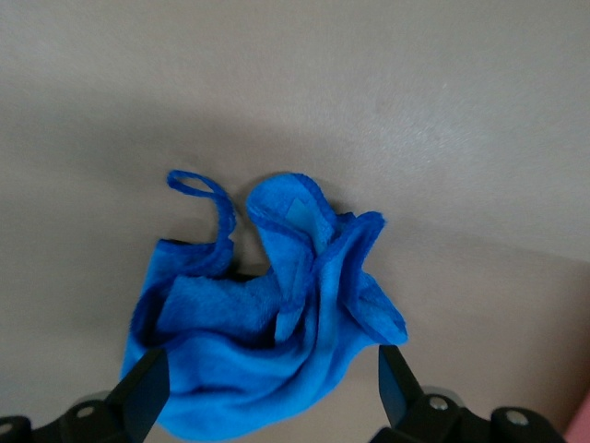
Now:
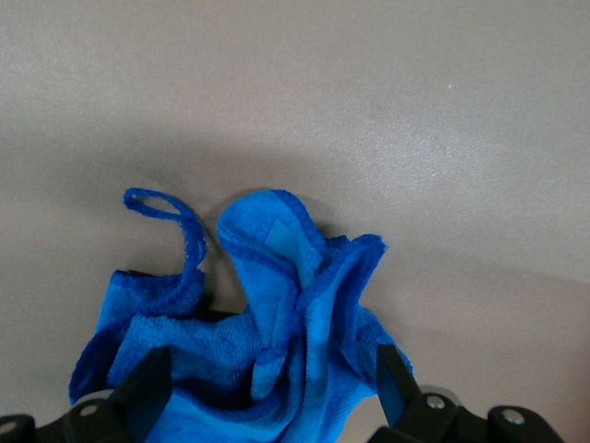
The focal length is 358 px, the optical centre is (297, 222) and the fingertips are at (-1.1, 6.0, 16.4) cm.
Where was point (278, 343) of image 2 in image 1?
[297, 296]
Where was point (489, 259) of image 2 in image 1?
[473, 234]
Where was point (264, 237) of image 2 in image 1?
[284, 212]
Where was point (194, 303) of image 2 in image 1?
[226, 266]
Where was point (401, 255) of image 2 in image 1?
[398, 229]
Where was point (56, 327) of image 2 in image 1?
[109, 284]
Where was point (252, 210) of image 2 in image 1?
[275, 190]
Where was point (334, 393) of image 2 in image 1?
[340, 341]
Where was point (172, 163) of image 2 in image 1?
[207, 149]
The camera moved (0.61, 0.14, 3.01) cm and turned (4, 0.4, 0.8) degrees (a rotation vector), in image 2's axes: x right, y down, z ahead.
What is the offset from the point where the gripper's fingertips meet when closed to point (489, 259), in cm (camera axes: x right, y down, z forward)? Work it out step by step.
Match in image 1: (473, 234)
Lens distortion: small
Corrected for the turn = (473, 234) rotated by (-4, -0.4, -0.8) degrees = (471, 257)
Disparity in x = 471 - 489 = -18 px
Pixels from centre = 471 - 297 = 174 px
Depth = (focal length * move right - pixels from centre * move ahead) / disparity = (358 * 0.61 - 174 * 3.01) / (-18) = (218.38 - 523.74) / (-18) = -305.36 / (-18) = 17.0 cm
Right of the camera = (x - centre x) * depth / focal length = (489 - 297) * 17.0 / 358 = 9.1 cm
Down from the camera = (y - centre y) * depth / focal length = (259 - 222) * 17.0 / 358 = 1.8 cm
Offset = (right, down, depth) - fingertips = (9.1, 1.8, 17.0) - (-1.1, 6.0, 16.4) = (10.2, -4.2, 0.6) cm
Between the fingers? no
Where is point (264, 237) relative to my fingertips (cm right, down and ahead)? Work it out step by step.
Match in image 1: (284, 212)
Lens distortion: small
Corrected for the turn = (284, 212) rotated by (-4, -0.4, -0.8) degrees = (282, 237)
Disparity in x = 282 - 264 = 18 px
Pixels from centre = 282 - 297 = -15 px
Depth = (focal length * move right - pixels from centre * move ahead) / disparity = (358 * 0.61 - (-15) * 3.01) / 18 = (218.38 - (-45.15)) / 18 = 263.53 / 18 = 14.6 cm
Right of the camera = (x - centre x) * depth / focal length = (264 - 297) * 14.6 / 358 = -1.3 cm
Down from the camera = (y - centre y) * depth / focal length = (237 - 222) * 14.6 / 358 = 0.6 cm
Offset = (right, down, depth) - fingertips = (-1.3, 0.6, 14.6) - (-1.1, 6.0, 16.4) = (-0.2, -5.4, -1.8) cm
Between the fingers? no
